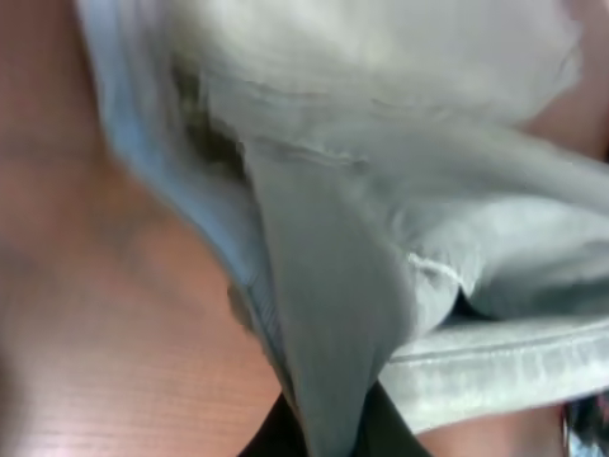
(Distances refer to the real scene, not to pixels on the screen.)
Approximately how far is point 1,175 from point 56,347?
85 mm

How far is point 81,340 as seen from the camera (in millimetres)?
215

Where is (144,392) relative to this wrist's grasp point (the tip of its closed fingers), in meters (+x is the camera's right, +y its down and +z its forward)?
(-0.093, 0.056, 0.135)

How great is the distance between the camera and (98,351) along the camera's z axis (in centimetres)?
21.8

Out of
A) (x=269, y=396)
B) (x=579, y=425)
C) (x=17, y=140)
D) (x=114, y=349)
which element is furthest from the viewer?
(x=579, y=425)

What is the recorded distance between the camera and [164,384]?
23.6 cm

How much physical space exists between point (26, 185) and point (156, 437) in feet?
0.49

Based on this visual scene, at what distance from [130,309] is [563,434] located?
1.822ft

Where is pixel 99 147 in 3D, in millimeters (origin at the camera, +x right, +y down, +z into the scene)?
(-105, -42, 219)

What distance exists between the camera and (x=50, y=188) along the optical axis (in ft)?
0.68

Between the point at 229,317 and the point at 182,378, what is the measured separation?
0.04 m

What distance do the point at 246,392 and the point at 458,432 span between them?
239mm

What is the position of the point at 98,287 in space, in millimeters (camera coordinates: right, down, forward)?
(-106, 30, 219)

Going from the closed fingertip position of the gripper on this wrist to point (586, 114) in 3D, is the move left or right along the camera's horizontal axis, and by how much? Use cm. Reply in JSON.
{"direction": "right", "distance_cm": 37.9}

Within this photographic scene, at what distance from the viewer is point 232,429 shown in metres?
0.26

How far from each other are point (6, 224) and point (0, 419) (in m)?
0.09

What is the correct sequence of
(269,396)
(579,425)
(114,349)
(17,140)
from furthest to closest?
(579,425)
(269,396)
(114,349)
(17,140)

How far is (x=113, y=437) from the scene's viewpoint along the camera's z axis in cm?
22.2

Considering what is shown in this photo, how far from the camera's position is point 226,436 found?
0.26 metres

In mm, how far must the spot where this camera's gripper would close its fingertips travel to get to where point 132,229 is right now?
168

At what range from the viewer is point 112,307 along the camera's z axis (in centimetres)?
22.2

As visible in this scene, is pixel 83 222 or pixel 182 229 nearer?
pixel 83 222

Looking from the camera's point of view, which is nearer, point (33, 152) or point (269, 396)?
point (33, 152)

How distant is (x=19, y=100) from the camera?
0.20 metres

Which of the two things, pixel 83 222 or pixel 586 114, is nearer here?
pixel 83 222

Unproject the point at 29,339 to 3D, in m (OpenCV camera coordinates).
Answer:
(-0.130, 0.053, 0.203)

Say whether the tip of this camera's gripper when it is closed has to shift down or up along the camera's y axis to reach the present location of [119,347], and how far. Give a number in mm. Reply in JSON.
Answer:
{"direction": "down", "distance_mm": 29}
